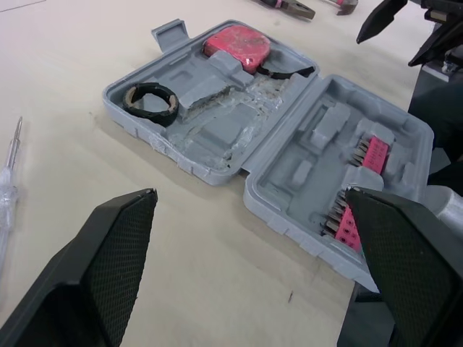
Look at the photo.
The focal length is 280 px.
What's nearer the camera in this picture, the black tape roll at pixel x=164, y=118 or the pliers at pixel x=301, y=12?
Answer:
The black tape roll
gripper aperture needed for the black tape roll at pixel x=164, y=118? A rough figure will do.
Answer:
0.04 m
What's the spatial distance between the black tape roll at pixel x=164, y=118 and the pliers at pixel x=301, y=12? A rough figure will do.
Answer:
0.32 m
